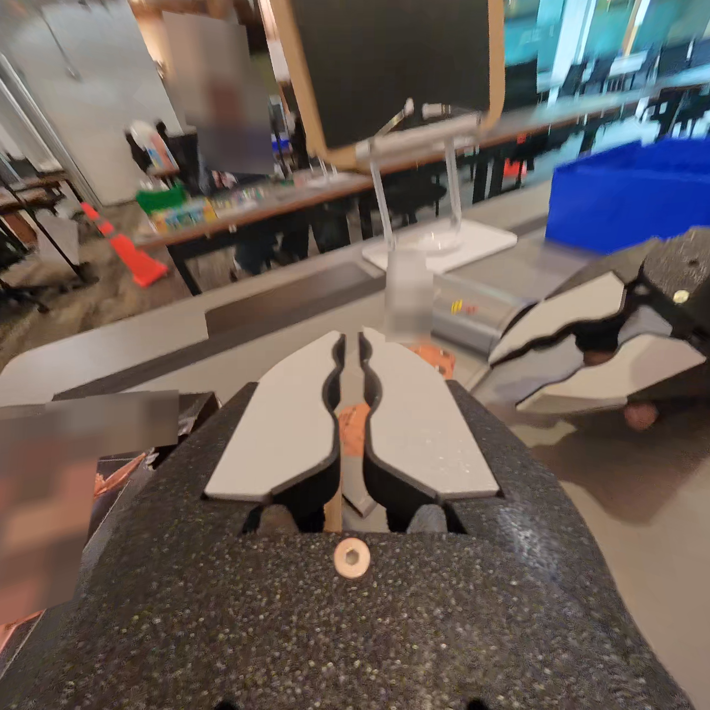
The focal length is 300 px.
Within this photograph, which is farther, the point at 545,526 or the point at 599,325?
the point at 599,325

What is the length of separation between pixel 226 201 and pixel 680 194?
1.850 m

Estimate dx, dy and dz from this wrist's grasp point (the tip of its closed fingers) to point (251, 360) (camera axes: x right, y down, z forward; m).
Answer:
(-0.121, 0.016, 0.206)

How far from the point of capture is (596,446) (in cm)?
21.6

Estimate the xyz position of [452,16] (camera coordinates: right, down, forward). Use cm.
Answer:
(13.2, -46.2, 40.6)

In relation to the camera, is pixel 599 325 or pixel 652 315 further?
pixel 652 315

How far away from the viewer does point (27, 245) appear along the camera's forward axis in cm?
456.0

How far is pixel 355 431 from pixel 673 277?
8.97 inches

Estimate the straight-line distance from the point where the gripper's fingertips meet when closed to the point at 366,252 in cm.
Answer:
42.6

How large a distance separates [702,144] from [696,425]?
0.478 metres

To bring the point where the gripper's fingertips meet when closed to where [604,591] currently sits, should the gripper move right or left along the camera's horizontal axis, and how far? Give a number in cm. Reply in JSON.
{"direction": "right", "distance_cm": 4.2}

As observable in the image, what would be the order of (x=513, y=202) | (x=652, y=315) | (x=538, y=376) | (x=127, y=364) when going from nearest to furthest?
1. (x=538, y=376)
2. (x=652, y=315)
3. (x=127, y=364)
4. (x=513, y=202)

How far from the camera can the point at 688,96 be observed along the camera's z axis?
9.249 ft

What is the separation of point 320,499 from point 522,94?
3.704 metres

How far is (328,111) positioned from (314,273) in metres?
0.218

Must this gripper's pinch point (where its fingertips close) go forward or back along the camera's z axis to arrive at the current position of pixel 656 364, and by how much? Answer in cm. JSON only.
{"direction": "forward", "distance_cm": 2.0}

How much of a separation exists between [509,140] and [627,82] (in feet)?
13.778

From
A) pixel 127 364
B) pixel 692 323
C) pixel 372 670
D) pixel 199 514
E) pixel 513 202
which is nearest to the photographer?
pixel 372 670

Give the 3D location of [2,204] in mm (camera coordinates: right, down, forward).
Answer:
(-3062, -1308, 2586)

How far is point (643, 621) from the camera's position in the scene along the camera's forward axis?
5.80 inches

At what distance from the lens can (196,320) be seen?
0.439 m

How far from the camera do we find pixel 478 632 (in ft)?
0.138

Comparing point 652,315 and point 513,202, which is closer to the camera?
point 652,315

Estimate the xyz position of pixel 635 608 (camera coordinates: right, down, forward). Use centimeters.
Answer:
(14.2, 12.9, 15.1)

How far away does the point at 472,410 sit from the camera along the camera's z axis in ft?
0.277

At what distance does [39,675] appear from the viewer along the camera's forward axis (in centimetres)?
10.5

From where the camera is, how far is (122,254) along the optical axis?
2664 mm
